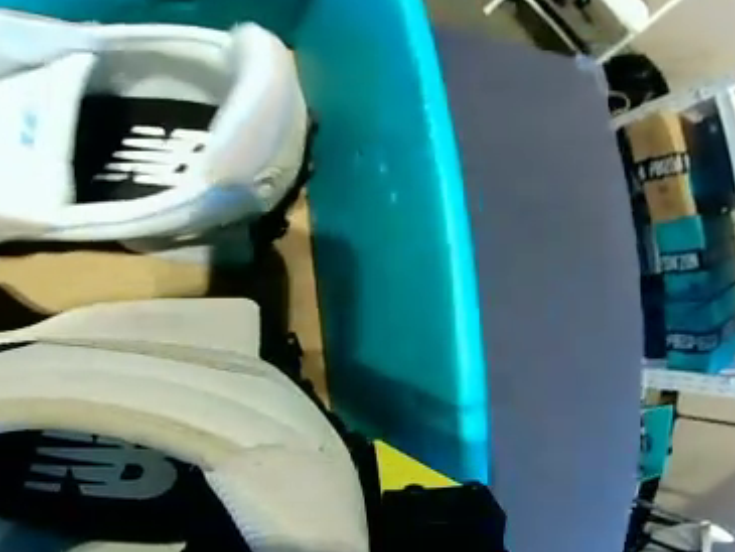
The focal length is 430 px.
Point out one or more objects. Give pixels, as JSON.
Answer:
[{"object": "shoe", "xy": [77, 397]}]

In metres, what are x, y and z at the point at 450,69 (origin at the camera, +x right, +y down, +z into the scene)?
(0.064, -0.157, 0.292)

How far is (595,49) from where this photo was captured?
5.063 feet

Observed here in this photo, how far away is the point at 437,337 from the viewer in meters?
0.12

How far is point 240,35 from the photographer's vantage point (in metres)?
0.11

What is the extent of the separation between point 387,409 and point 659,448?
1835mm

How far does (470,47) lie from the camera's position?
0.30 metres

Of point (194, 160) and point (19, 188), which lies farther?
point (194, 160)

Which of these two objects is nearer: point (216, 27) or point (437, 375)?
point (437, 375)

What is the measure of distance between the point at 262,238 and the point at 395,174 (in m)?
0.10

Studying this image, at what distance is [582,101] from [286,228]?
0.32 m

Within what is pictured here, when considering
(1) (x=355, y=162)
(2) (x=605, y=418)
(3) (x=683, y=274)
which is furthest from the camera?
(3) (x=683, y=274)

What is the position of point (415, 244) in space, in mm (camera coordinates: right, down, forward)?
(15, -10, 130)

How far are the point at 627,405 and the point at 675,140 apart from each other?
91.9cm

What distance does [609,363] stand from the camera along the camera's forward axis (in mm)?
334

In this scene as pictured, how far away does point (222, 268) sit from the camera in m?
0.22

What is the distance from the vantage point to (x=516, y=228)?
0.988ft

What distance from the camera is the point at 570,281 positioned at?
320 mm
